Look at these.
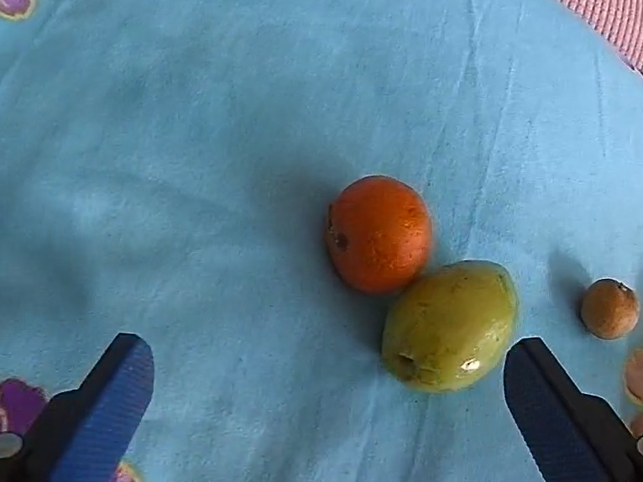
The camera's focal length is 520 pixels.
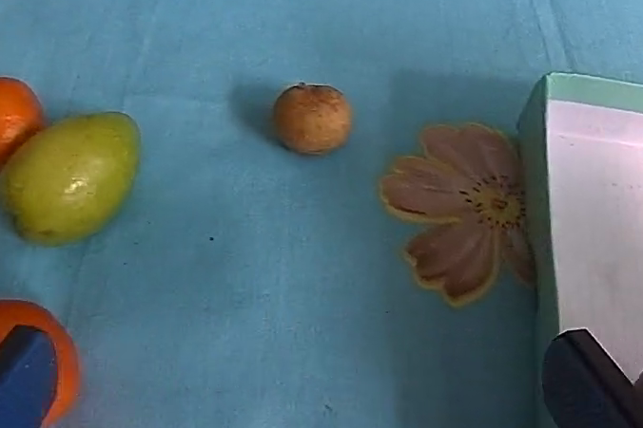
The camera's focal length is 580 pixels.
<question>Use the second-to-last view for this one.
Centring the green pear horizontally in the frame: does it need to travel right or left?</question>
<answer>left</answer>
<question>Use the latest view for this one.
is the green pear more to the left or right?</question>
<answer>left</answer>
